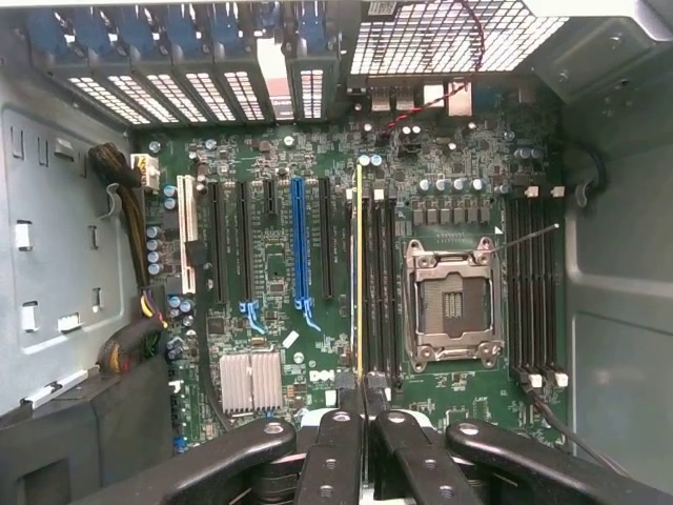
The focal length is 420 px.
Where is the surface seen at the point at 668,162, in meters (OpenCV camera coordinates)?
(0.190, -0.054, 0.234)

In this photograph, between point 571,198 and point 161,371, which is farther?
point 571,198

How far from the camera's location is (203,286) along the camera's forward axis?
30.7 centimetres

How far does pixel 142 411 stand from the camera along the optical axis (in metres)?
0.249

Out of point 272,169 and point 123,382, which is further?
point 272,169

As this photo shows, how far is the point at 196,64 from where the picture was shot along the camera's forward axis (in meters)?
0.207

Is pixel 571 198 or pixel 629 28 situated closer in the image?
pixel 629 28

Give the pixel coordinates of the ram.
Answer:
(360, 264)

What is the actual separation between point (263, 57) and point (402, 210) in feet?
0.515

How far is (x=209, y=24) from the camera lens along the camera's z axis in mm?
193

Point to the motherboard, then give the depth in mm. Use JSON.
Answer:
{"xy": [274, 348], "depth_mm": 320}

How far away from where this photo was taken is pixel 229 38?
7.71 inches

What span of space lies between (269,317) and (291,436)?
0.224 m

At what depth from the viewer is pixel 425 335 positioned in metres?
0.320

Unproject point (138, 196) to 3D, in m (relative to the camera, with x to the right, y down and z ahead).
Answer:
(-0.144, -0.045, 0.301)

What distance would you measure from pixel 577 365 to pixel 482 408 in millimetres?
81

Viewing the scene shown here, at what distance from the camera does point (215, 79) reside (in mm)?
225

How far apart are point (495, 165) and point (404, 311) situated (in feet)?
0.442

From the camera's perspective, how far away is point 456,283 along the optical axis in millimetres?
321
